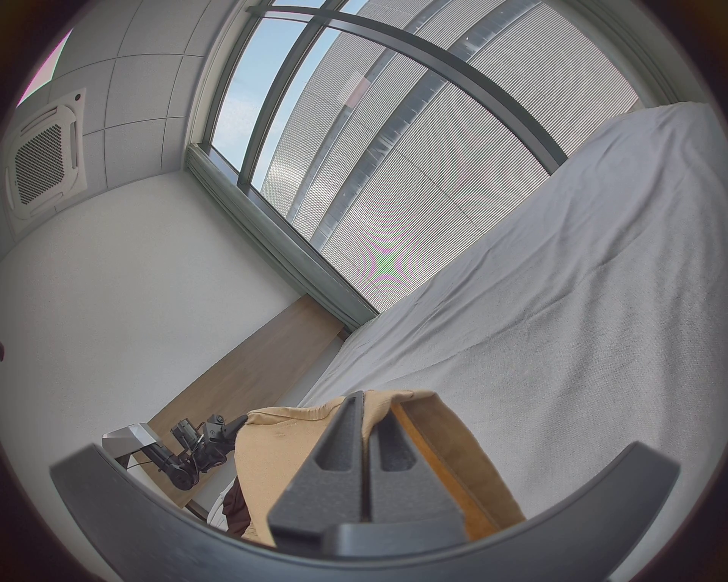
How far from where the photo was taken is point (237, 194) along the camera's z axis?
1.319 meters

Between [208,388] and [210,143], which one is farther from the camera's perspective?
[210,143]

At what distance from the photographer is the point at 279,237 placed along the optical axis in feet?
4.362

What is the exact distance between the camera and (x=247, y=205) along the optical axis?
4.340ft

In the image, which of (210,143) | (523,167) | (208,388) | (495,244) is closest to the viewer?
(495,244)

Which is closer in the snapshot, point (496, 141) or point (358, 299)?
point (496, 141)

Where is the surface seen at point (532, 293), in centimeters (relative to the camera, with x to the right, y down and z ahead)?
(29.6, 0.3, 28.0)

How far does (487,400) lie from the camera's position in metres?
0.209

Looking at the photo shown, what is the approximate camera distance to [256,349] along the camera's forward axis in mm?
1057

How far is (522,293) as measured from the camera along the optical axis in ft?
0.993

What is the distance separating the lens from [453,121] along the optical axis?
2.398 ft

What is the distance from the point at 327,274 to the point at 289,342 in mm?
521

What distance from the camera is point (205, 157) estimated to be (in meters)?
1.310

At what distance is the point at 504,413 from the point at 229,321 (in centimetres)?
137.6

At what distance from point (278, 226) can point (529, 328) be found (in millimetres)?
1589

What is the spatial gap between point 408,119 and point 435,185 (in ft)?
1.262

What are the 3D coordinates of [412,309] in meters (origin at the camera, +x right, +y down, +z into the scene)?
(0.202, 0.076, 0.804)

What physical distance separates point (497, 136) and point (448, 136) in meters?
0.247

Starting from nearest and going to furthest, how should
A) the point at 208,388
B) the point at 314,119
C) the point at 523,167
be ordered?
the point at 523,167, the point at 208,388, the point at 314,119

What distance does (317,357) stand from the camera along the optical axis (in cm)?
122.6

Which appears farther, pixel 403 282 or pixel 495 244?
pixel 403 282

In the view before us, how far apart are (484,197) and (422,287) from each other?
56.2cm

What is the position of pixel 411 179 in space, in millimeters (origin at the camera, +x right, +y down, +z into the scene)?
(258, -608, 960)
